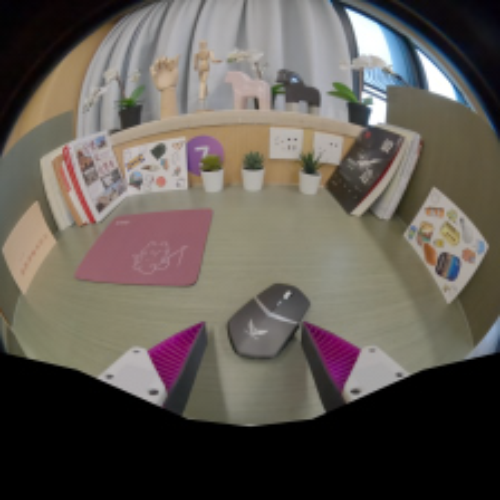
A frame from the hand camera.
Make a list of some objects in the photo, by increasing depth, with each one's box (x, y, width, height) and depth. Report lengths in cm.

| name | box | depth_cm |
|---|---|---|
| black computer mouse | [228, 283, 82, 76] | 17.5 |
| dark pink mouse pad | [76, 210, 136, 76] | 31.0 |
| black book | [326, 125, 78, 92] | 35.8 |
| white potted orchid | [83, 69, 62, 60] | 39.2 |
| black horse figurine | [277, 69, 44, 45] | 40.8 |
| pink horse figurine | [225, 71, 45, 38] | 42.0 |
| small potted succulent | [241, 152, 22, 40] | 45.5 |
| small potted succulent | [201, 154, 22, 38] | 45.5 |
| small potted succulent | [299, 152, 22, 42] | 45.9 |

